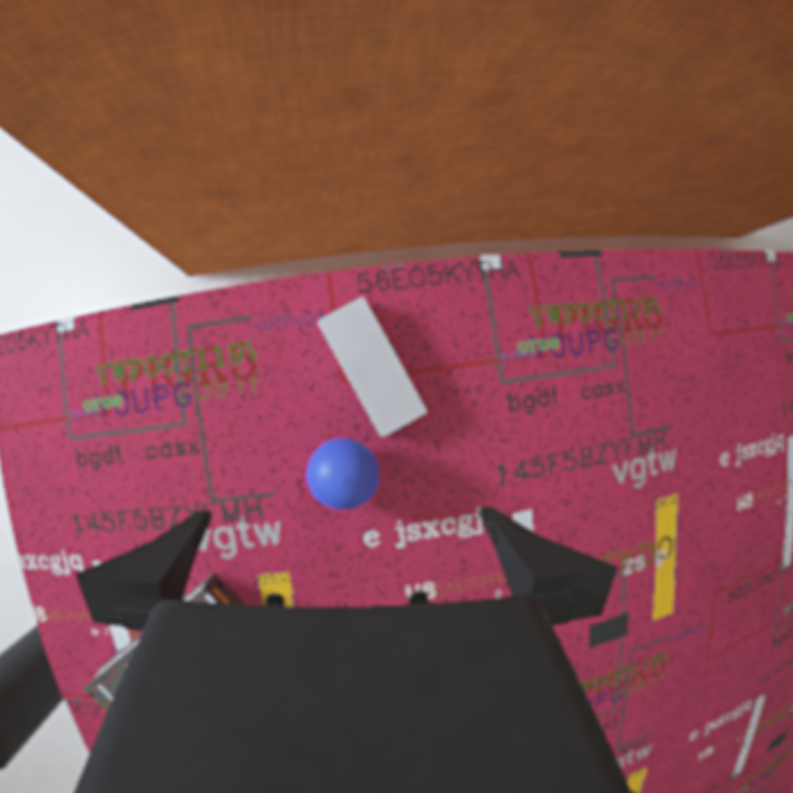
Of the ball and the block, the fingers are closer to the ball.
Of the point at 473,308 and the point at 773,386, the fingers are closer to the point at 473,308.
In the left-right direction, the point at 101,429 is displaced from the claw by 17 centimetres left.
